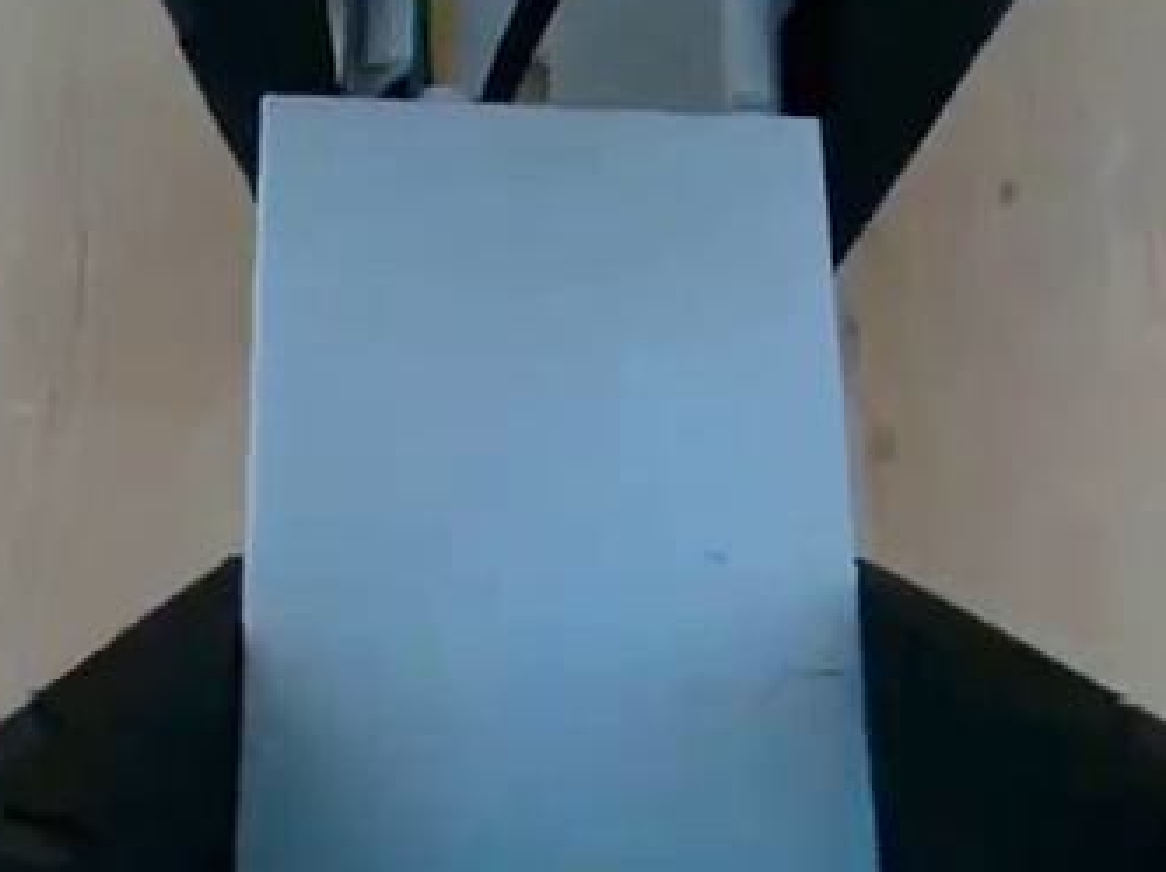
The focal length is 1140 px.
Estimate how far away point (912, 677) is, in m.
0.08
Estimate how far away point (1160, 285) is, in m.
0.14
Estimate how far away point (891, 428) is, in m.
0.14
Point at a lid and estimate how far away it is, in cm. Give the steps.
Location: (551, 555)
Opposite edges: (243, 570), (856, 570)
Apparent size = 856 - 243 = 613 px
Real size ≈ 4.7 cm
Distance = focal length · real size / apparent size = 1140 · 4.7 / 613 = 8.7 cm
